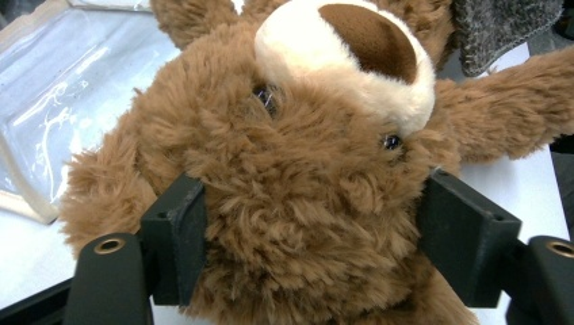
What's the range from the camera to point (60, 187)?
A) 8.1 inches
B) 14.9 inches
A
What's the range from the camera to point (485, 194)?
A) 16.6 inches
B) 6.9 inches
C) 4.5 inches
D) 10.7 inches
B
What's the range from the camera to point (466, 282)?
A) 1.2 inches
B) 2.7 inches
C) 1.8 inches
B
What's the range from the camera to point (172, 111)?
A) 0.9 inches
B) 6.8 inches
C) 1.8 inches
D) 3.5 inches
D
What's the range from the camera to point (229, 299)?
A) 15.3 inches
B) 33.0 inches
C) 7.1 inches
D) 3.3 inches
D
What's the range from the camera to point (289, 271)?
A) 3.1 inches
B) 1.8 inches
A
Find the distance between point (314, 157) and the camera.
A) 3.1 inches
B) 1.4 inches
A
